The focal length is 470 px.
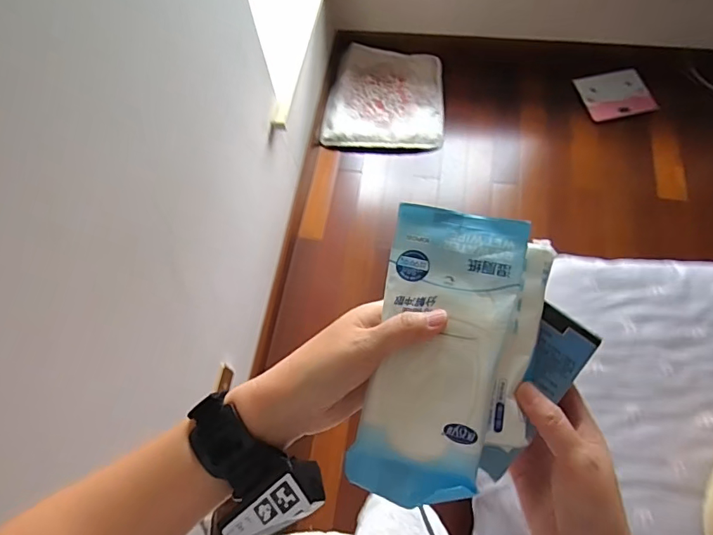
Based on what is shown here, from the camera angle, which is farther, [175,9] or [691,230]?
[691,230]

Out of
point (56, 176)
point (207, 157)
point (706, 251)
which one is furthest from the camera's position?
point (706, 251)

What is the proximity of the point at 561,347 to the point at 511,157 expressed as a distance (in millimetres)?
1462

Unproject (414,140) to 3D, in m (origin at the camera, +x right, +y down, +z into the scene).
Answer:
(0.207, -0.456, 1.675)

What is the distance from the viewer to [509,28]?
1.911 metres

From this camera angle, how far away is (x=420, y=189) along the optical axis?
1633mm

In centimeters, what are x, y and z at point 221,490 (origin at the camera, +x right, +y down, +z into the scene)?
(-9.1, 15.0, 31.4)

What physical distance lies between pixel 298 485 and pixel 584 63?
75.08 inches

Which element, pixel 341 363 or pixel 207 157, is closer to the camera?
pixel 341 363

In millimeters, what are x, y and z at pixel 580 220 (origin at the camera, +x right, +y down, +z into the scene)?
(733, -152, 1526)

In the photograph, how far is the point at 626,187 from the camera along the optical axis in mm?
1552

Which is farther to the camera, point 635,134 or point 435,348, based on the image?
point 635,134

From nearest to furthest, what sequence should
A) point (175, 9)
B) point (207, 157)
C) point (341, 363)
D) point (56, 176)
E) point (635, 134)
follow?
point (341, 363) → point (56, 176) → point (175, 9) → point (207, 157) → point (635, 134)

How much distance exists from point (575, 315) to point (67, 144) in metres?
0.862

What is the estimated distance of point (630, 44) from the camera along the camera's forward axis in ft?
5.754

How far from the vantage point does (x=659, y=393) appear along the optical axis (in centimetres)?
81.1

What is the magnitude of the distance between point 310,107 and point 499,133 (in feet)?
2.259

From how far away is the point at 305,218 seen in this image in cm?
161.9

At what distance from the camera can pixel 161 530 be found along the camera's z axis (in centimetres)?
29.7

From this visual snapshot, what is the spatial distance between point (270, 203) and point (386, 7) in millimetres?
1147

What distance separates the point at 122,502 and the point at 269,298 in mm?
1129

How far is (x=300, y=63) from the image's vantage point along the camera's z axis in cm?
130.7

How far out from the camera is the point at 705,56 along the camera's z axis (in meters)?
1.681
